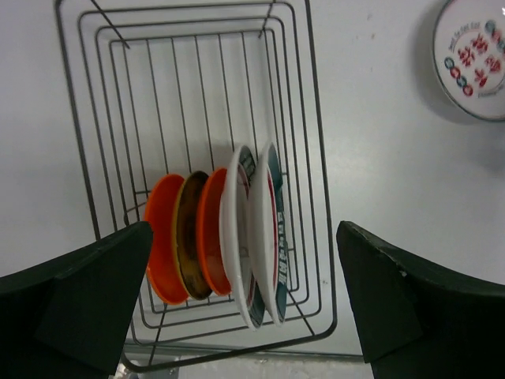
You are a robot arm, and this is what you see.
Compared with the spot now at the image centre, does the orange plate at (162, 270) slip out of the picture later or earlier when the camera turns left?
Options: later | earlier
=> later
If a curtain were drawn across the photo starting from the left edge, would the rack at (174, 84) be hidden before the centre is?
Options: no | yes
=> yes
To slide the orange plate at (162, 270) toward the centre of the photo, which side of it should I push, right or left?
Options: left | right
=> left
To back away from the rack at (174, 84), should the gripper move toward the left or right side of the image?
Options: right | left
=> right
